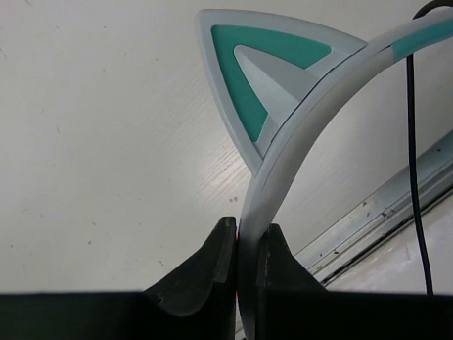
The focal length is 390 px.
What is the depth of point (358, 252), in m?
0.38
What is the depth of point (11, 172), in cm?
44.9
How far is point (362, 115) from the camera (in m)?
0.34
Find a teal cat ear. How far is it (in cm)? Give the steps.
Position in the image: (265, 59)
Opposite edges: (199, 13), (300, 100)
Apparent size = sqrt((300 - 199)**2 + (100 - 13)**2) = 133 px
Actual size ~ 4.0 cm
Depth = focal length * actual size / apparent size = 390 * 4.0 / 133 = 11.7 cm
